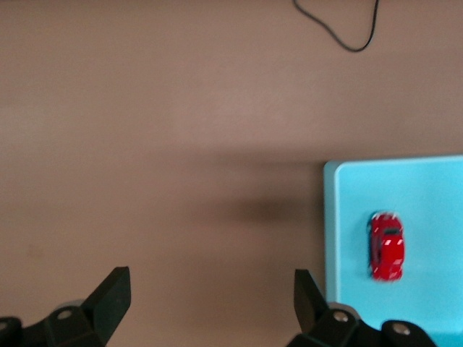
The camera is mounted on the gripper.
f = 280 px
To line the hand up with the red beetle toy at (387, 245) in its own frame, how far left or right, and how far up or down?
right: 24.1 cm, then down: 7.4 cm
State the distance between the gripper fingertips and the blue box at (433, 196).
41.9 cm
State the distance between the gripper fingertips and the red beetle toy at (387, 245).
34.7 cm
